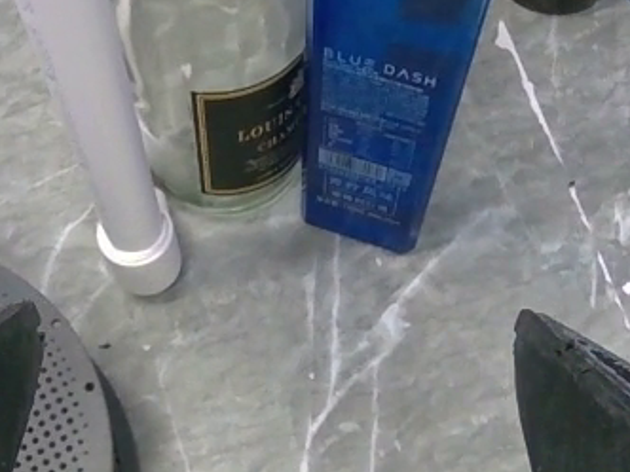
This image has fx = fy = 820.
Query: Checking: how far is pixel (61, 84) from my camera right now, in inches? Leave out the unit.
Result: 9.9
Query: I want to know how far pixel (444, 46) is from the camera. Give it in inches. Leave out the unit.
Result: 10.7
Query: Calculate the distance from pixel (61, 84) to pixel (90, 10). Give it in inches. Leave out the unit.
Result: 1.3
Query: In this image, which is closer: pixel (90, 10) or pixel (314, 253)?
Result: pixel (90, 10)
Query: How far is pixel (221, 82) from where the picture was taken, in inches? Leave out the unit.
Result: 12.5
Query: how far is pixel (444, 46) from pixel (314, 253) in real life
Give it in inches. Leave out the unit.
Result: 6.4
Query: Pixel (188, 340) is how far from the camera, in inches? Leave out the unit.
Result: 15.3
